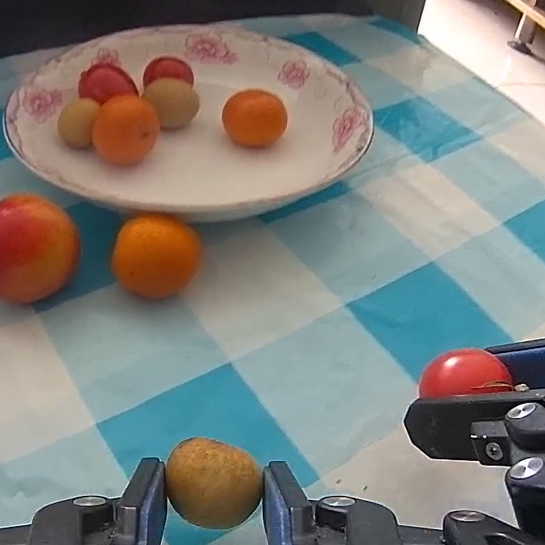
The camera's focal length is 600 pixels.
The gripper is over the apple and must go to the orange near [157, 253]. Which way across the image should it move, right or left? right
If the tan longan were nudged slightly to the right from the camera's view, would the tan longan and the apple end up closer together or further apart? further apart
